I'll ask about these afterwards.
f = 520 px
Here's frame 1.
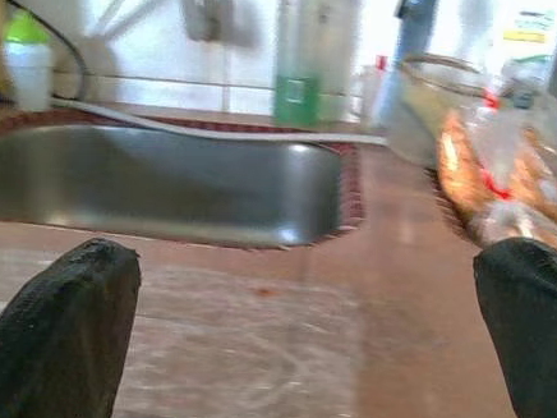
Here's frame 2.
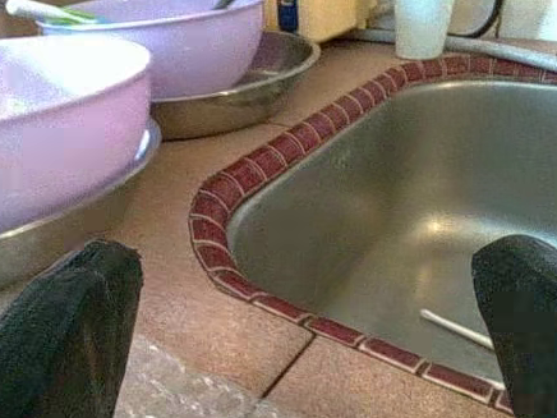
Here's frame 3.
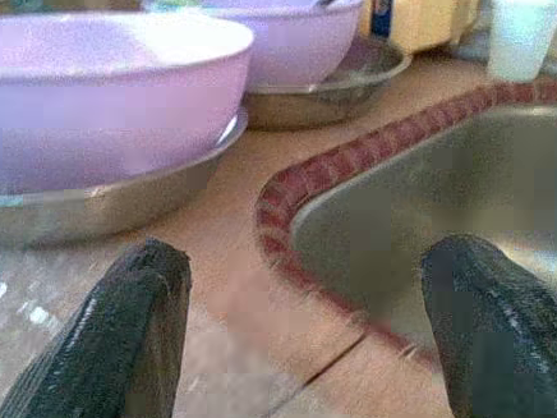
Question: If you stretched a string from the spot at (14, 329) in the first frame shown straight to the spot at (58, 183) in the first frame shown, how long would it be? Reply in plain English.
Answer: ~25.6 inches

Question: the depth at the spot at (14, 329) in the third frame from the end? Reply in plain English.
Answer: Looks like 2.5 inches.

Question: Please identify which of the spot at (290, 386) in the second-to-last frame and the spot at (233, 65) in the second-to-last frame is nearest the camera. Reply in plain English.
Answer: The spot at (290, 386) in the second-to-last frame is nearer the lens.

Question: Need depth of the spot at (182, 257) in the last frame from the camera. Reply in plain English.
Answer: Somewhere near 3.9 inches.

